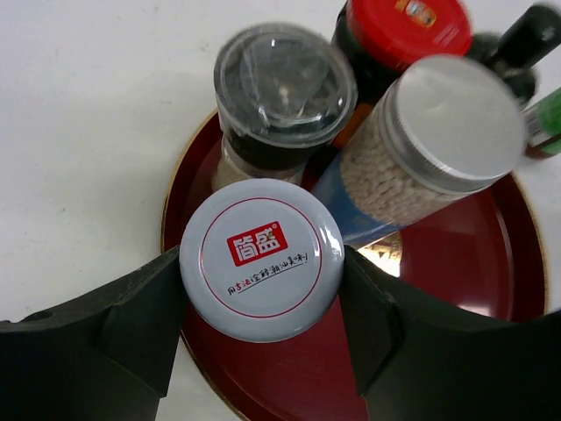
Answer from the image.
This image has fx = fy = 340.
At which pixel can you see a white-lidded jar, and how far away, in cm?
(261, 254), 13 cm
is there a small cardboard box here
no
